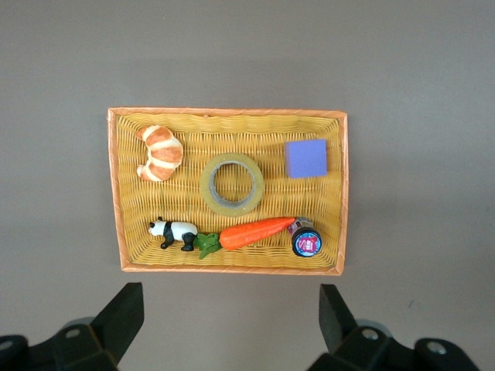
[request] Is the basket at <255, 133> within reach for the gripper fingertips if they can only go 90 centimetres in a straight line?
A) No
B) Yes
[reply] B
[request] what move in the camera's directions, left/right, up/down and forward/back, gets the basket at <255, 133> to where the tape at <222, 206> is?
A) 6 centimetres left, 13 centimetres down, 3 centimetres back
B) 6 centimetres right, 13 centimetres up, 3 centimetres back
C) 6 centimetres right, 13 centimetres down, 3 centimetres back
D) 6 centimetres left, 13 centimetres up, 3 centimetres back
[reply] A
